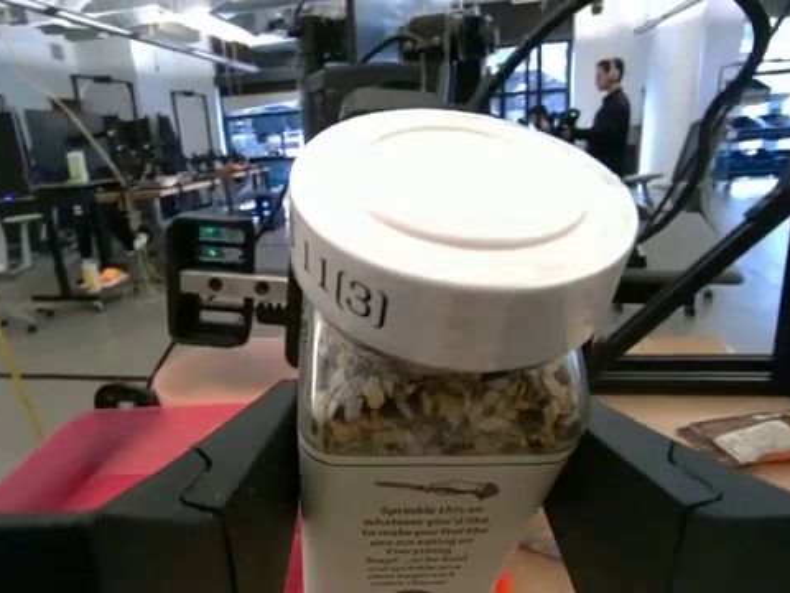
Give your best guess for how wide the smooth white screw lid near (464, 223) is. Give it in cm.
4.3 cm.
